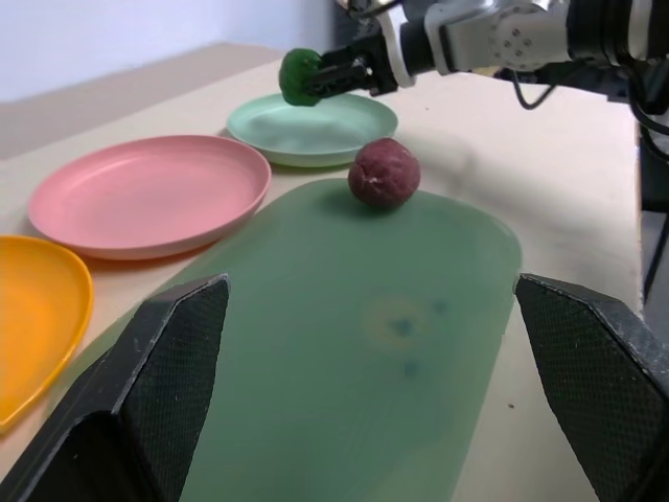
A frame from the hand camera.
(1) Looking at this photo, what's the depth of the spot at pixel (435, 312)? Give it in millimeters. Return JSON.
Solution: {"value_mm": 264}
(2) Distance between the spot at pixel (570, 398) and the spot at pixel (32, 277) please
Give it in millimeters. Return JSON.
Solution: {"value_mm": 325}
(3) In this image, which is closer: the spot at pixel (395, 202) or the spot at pixel (529, 328)? Return JSON.
Solution: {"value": "spot at pixel (529, 328)"}
(4) camera to the spot at pixel (516, 231) distance pls
Give it in millimeters. Return JSON.
Solution: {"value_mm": 338}
(5) If I'm looking through this camera, how far away is the spot at pixel (135, 190)? Give it in millimeters. Return JSON.
Solution: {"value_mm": 382}
(6) Is the spot at pixel (570, 398) less than 30 mm away from where the picture was taken? Return JSON.
Solution: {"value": false}
